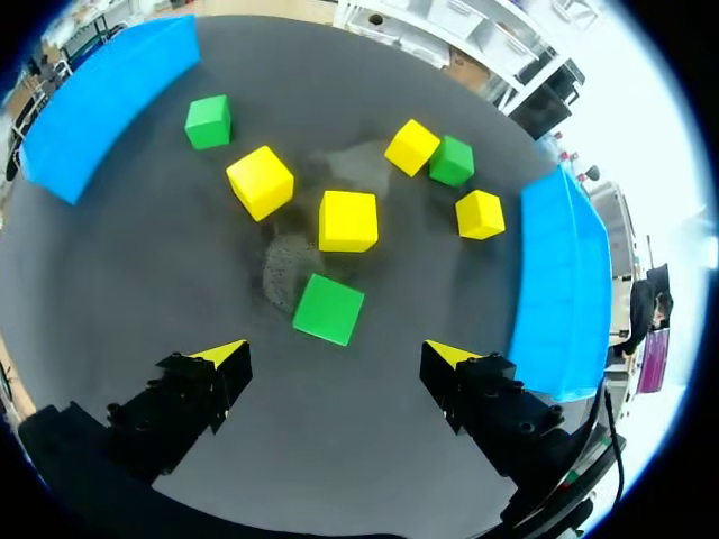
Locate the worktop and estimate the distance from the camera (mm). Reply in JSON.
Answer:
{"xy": [337, 449], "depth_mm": 125}

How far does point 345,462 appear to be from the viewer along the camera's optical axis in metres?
0.123

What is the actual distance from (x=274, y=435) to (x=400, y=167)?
0.217 meters

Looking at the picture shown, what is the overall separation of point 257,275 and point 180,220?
71mm

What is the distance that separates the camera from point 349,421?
0.131 meters

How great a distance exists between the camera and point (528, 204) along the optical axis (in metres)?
0.201

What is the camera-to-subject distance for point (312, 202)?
0.156 meters

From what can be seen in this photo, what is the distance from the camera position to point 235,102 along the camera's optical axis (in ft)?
0.524

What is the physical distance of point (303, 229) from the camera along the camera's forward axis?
0.496 ft

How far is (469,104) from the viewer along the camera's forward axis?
0.227 metres

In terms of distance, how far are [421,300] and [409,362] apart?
1.73 inches

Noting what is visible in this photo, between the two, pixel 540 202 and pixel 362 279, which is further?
pixel 540 202

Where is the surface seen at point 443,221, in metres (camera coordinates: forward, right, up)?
(0.176, 0.078, 0.032)

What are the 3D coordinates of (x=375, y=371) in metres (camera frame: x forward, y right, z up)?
(0.142, 0.020, -0.071)

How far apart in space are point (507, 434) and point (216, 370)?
92 millimetres

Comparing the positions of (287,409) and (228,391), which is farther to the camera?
(287,409)

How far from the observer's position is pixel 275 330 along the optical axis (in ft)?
0.443
